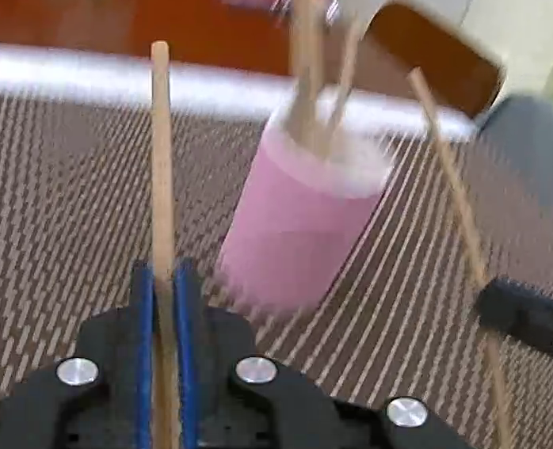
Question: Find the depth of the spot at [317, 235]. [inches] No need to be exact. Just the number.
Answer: 10

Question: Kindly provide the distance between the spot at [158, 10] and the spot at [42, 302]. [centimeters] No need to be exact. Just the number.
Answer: 59

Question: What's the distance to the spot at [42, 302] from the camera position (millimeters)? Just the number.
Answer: 256

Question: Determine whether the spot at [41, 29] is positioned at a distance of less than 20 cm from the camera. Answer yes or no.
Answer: No.

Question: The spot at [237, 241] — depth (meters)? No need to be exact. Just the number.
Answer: 0.31

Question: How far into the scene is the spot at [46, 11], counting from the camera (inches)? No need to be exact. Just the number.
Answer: 23

